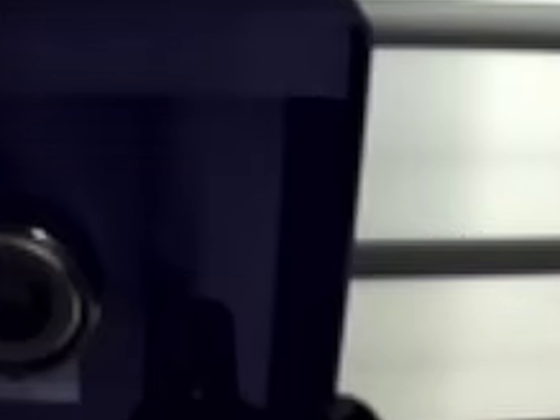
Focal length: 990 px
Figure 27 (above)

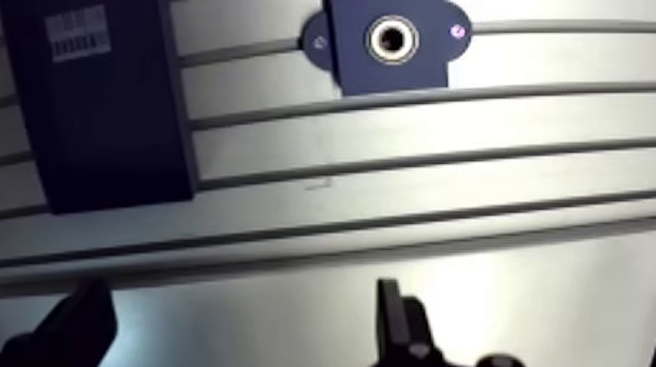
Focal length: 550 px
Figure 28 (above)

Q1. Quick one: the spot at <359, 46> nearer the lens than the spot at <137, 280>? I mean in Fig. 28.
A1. Yes.

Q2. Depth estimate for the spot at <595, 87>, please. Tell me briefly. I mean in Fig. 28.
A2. 15.6 inches from the camera.

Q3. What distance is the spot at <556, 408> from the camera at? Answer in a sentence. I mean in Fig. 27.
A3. That's 8.8 inches.

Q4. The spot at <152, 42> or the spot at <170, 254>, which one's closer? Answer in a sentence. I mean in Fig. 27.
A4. The spot at <152, 42> is closest.

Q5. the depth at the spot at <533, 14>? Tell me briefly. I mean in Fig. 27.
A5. Approximately 7.2 inches.

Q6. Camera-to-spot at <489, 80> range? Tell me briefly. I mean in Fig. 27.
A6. Estimated at 7.2 inches.

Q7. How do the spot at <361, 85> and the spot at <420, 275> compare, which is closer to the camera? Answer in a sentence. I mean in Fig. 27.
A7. That would be the spot at <361, 85>.

